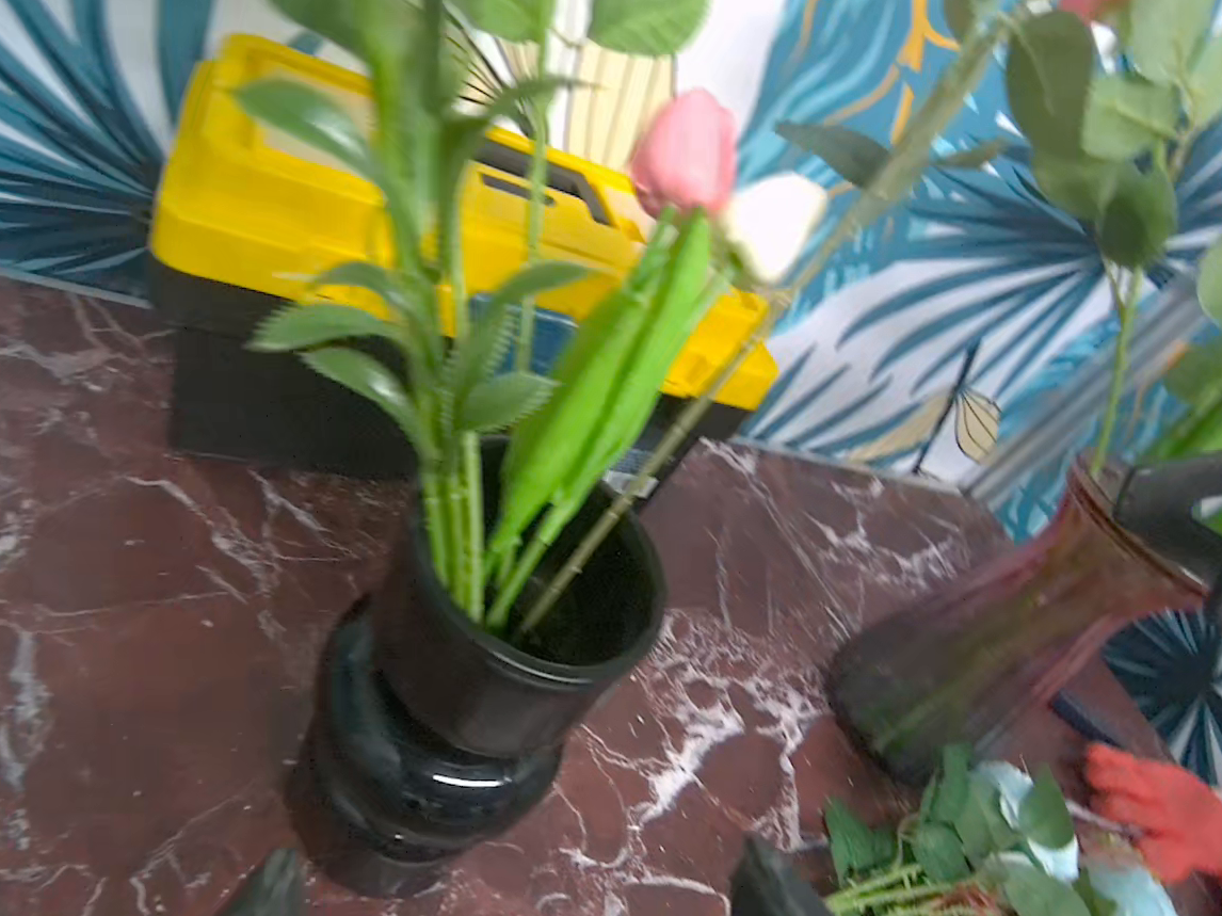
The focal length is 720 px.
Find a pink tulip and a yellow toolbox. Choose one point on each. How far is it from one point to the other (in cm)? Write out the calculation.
Pink tulip: at (686, 159), depth ≈ 25.0 cm
Yellow toolbox: at (267, 212), depth ≈ 32.5 cm
Gap across the image ≈ 17.2 cm
Depth gap = 32.5 − 25.0 = 7.5 cm
Straight-line distance = √(gap across the image² + depth gap²) = √(17.2² + 7.5²) = 18.8 cm
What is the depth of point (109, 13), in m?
0.408
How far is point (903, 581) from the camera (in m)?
0.659
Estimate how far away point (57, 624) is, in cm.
33.4
